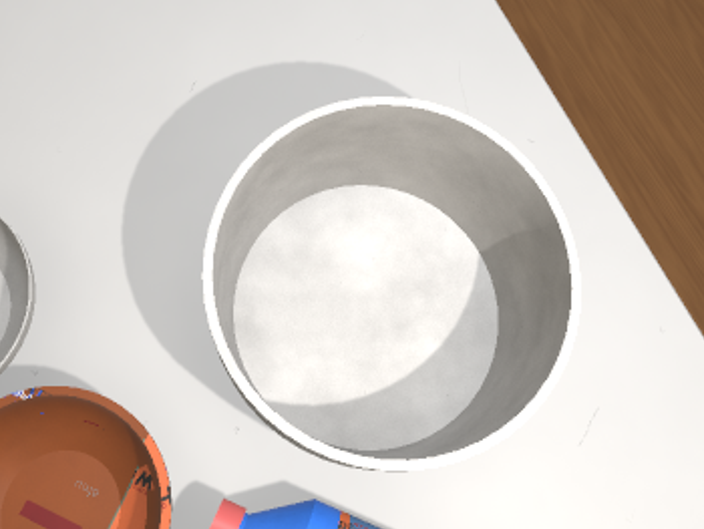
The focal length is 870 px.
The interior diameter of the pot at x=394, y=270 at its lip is 17 centimetres.
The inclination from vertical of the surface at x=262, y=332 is 90°.
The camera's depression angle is 75°.
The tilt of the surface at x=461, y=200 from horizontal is 82°.
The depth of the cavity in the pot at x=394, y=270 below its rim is 10 centimetres.
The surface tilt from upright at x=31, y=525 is 90°.
